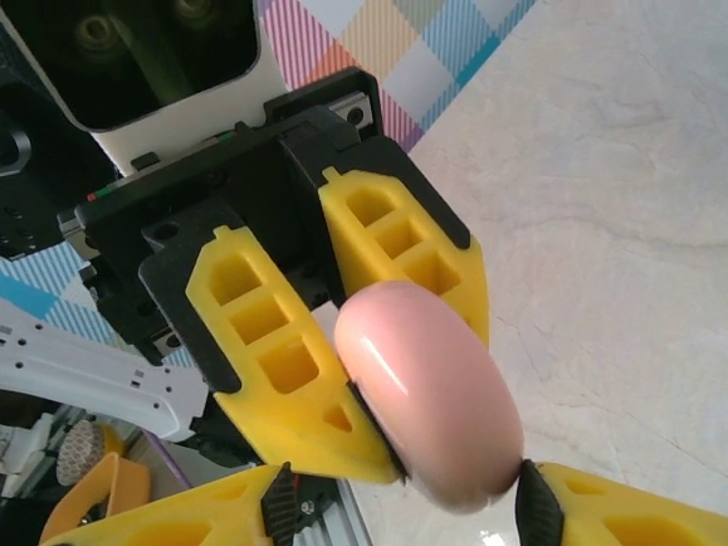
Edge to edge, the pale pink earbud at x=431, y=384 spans 1.0 in.
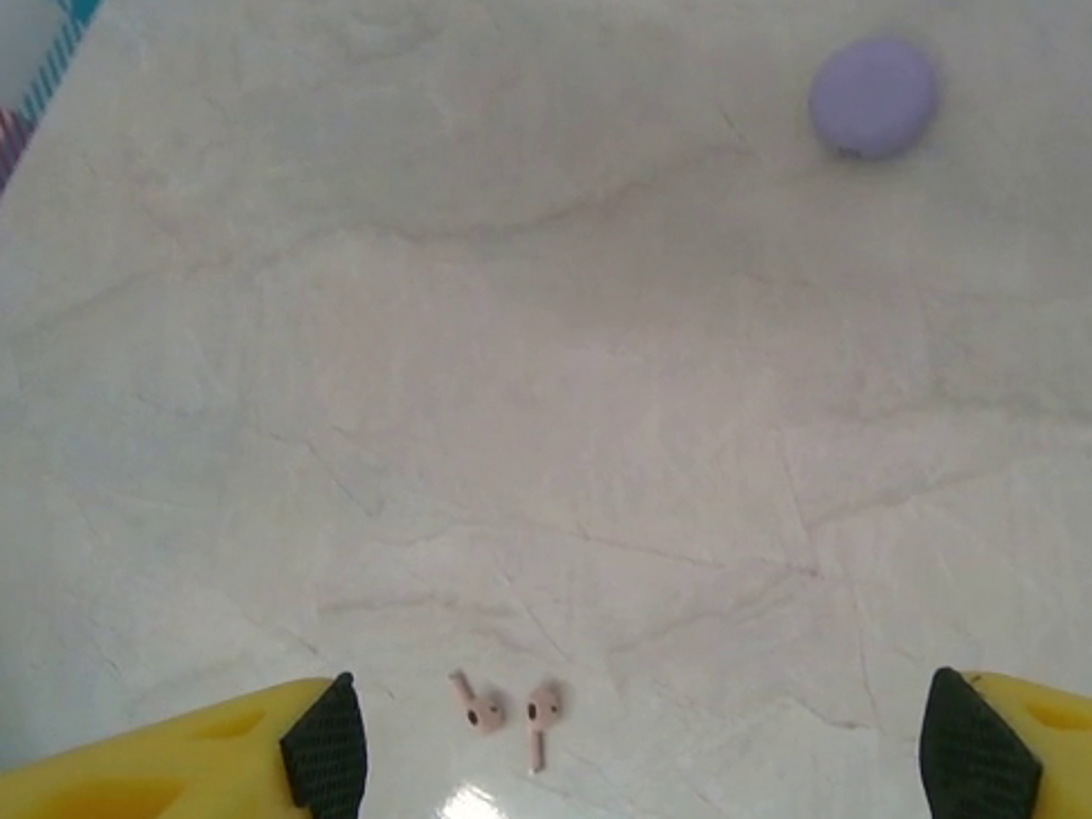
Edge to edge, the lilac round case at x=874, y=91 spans 2.1 in.
